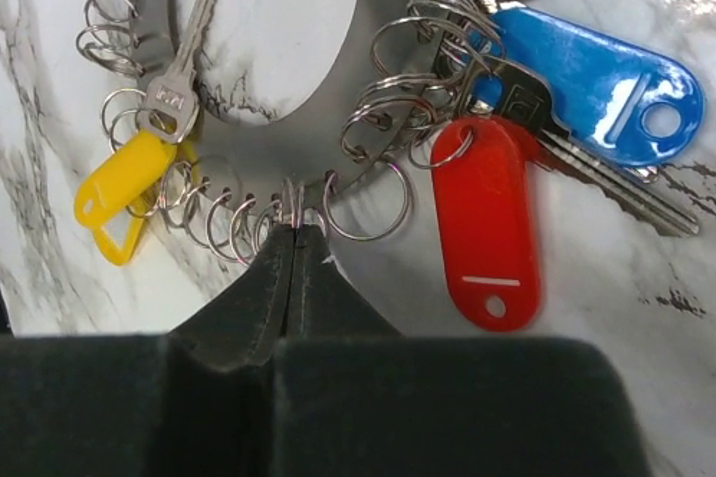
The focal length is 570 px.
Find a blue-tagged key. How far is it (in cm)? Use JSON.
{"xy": [629, 101], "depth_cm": 10.7}
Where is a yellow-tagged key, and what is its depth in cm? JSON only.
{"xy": [140, 163], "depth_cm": 19.4}
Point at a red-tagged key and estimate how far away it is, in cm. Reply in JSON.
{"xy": [482, 187], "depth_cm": 12.3}
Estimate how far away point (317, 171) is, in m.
0.16
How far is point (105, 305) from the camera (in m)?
0.24
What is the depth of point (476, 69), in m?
0.12
